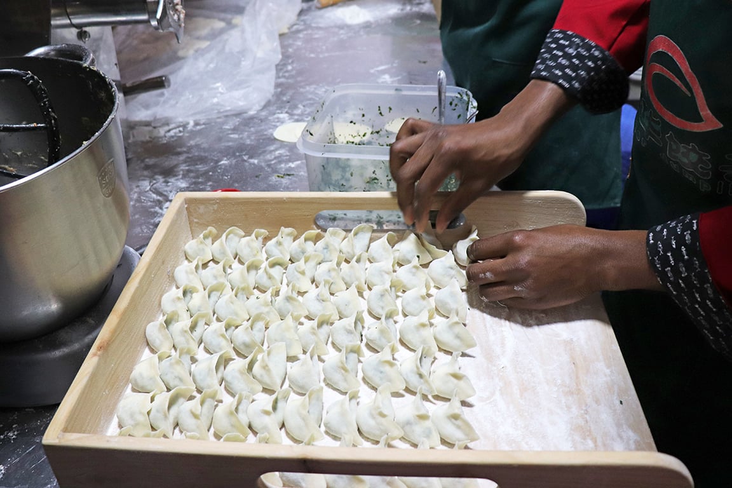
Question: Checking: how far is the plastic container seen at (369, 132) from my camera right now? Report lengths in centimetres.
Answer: Roughly 115.4 cm.

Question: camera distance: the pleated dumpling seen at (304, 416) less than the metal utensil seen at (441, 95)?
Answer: Yep.

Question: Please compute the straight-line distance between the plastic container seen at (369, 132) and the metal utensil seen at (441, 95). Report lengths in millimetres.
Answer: Roughly 143 mm.

